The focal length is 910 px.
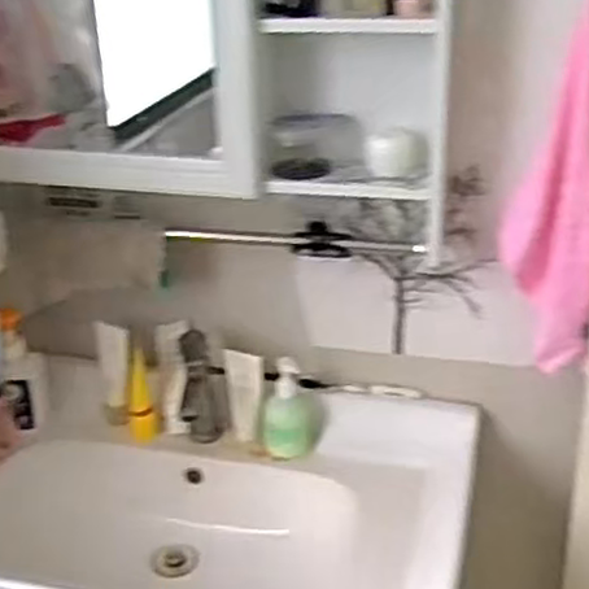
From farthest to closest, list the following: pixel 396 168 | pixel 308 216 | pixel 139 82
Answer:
pixel 139 82 > pixel 308 216 > pixel 396 168

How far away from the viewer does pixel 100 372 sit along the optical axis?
140.9 centimetres

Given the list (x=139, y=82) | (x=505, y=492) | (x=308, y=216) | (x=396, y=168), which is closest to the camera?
(x=396, y=168)

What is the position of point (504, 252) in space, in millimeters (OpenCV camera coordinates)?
(273, -55, 1183)

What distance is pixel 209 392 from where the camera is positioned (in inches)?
54.04

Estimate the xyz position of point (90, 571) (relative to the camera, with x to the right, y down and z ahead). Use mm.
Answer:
(-296, 401, 1334)

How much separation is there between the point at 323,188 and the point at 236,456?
43.1 cm

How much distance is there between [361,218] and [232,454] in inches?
15.87

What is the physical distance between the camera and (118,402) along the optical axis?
1.397m

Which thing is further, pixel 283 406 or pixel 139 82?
pixel 139 82

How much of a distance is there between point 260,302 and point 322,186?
0.963 feet

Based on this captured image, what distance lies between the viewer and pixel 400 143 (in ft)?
3.796

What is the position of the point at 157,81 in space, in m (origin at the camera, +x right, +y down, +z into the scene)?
(-0.308, -0.481, 2.040)

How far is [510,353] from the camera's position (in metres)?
1.315

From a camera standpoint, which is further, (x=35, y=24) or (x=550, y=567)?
(x=550, y=567)

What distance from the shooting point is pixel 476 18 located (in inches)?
43.34

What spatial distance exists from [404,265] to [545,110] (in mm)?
290

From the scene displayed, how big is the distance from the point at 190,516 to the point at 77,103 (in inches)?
26.94

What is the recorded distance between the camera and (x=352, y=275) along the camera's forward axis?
1308mm

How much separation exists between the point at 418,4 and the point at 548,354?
48.0cm

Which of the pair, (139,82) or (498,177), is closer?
(498,177)

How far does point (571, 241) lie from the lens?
3.670 ft

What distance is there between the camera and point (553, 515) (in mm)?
1469
